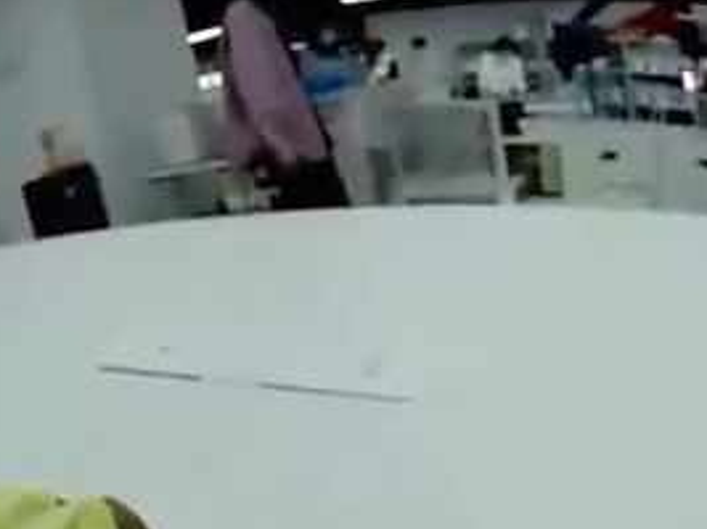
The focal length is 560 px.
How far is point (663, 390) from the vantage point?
0.335 meters

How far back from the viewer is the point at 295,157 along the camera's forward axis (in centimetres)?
181.9

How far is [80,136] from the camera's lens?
8.701ft

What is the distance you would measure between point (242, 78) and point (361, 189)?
0.739 metres

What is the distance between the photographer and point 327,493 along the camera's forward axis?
0.286m

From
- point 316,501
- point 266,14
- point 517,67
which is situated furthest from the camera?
point 517,67

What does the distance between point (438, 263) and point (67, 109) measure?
268.0cm

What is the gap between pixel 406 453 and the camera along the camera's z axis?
12.28 inches

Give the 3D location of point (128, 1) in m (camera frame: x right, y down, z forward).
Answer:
(-1.187, -1.611, 2.868)

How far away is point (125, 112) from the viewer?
9.254 feet

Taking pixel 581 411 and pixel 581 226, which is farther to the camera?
pixel 581 226

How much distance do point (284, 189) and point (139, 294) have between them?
1.227 m

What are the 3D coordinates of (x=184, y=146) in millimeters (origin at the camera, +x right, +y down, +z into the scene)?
(-808, -604, 2667)

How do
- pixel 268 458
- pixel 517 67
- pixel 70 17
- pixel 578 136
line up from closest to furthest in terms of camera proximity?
pixel 268 458 < pixel 578 136 < pixel 70 17 < pixel 517 67

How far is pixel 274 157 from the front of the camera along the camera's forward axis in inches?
71.98

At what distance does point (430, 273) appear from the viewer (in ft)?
1.928

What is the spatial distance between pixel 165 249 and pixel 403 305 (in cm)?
48.6

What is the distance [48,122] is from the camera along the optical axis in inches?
106.13

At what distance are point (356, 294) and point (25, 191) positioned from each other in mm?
2549

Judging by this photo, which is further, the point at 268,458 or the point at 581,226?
the point at 581,226

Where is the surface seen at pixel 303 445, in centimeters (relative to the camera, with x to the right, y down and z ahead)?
(-2.9, 11.0, 33.0)

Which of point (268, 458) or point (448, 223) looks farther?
point (448, 223)

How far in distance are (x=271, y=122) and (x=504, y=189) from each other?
3.026 ft
